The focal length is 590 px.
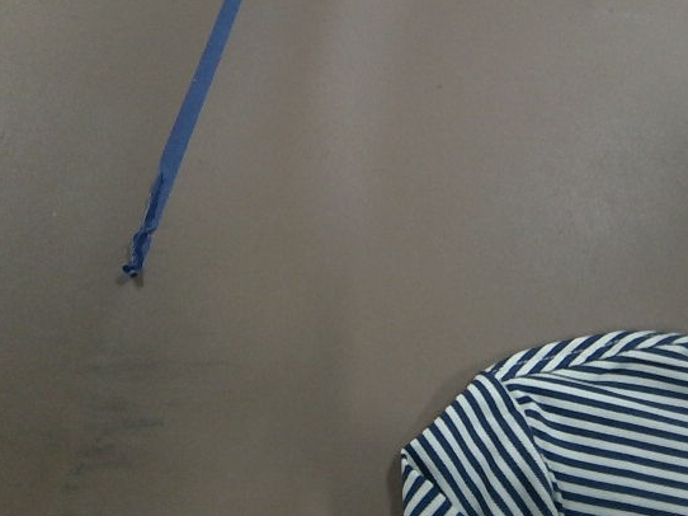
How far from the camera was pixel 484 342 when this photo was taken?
10.14 inches

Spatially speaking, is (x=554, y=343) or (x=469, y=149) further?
(x=469, y=149)

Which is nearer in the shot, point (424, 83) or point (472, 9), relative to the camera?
point (424, 83)

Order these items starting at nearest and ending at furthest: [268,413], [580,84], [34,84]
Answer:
[268,413], [34,84], [580,84]

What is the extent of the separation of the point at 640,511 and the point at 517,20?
261 mm

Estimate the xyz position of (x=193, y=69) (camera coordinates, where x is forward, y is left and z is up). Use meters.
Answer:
(0.309, 0.078, 0.098)

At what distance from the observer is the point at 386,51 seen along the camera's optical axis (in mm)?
322

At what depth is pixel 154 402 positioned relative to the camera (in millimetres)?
239

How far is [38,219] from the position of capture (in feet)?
0.88

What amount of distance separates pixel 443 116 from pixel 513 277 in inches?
3.71

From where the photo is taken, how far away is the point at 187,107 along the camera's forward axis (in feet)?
0.98

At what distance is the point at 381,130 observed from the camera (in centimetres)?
30.0

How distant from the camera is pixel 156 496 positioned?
224 millimetres

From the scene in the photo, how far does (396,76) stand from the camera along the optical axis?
315 mm

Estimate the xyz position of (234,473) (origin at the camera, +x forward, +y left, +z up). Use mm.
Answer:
(229, 42, -83)

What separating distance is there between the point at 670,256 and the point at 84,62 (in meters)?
0.31

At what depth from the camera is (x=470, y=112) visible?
1.012ft

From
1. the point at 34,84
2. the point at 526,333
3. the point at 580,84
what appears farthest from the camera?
the point at 580,84

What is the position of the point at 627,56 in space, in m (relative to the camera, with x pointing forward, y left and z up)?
(0.332, -0.163, 0.115)

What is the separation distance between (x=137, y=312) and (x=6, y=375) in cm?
5.4

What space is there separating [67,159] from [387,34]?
179 mm

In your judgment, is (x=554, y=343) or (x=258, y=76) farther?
(x=258, y=76)

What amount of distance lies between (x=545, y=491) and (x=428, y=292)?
0.09m
